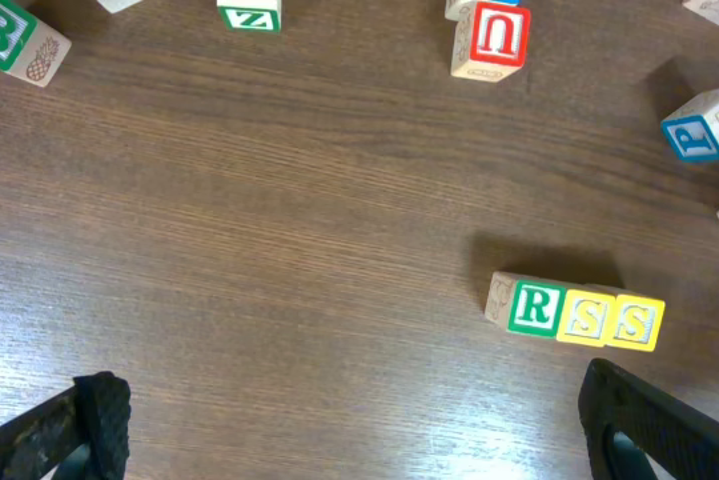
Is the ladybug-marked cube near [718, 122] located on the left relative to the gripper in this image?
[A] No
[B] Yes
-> [A] No
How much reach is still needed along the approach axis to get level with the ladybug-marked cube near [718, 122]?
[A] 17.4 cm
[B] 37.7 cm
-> [A] 17.4 cm
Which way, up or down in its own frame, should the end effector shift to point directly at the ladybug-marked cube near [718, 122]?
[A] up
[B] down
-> [A] up
